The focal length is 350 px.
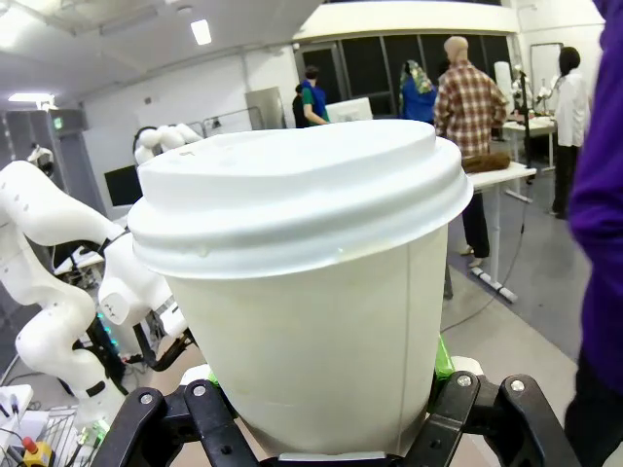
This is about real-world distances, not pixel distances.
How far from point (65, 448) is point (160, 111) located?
6019 mm

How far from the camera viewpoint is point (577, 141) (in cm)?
263.3

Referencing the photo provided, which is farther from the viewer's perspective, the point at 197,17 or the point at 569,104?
the point at 197,17

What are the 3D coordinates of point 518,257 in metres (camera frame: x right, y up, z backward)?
(1.680, -0.127, -2.542)

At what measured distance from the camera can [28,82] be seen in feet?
9.420

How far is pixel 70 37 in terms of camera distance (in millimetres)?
2288

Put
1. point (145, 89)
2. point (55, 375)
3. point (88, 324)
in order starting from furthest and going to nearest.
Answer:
point (145, 89), point (88, 324), point (55, 375)

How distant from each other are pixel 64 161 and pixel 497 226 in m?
5.912

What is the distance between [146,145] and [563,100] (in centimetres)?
357.4

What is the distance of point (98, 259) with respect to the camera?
78.74 inches

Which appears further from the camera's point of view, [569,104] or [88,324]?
[569,104]

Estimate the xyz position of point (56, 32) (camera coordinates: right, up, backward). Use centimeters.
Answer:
(-214.0, 176.0, -202.8)

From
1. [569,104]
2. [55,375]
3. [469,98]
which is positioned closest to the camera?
[55,375]

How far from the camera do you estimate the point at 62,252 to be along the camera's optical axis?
7.720ft

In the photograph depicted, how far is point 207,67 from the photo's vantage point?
555.4 centimetres

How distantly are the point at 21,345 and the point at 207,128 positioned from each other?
5843 millimetres

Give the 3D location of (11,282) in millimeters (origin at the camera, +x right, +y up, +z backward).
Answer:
(-668, -91, -580)

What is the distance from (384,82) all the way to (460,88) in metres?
4.503

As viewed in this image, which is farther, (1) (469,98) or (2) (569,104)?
(2) (569,104)

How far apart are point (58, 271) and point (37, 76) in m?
2.682

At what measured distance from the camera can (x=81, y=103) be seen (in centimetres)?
514.8

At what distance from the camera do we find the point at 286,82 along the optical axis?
5923 millimetres

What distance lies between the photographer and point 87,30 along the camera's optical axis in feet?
7.525
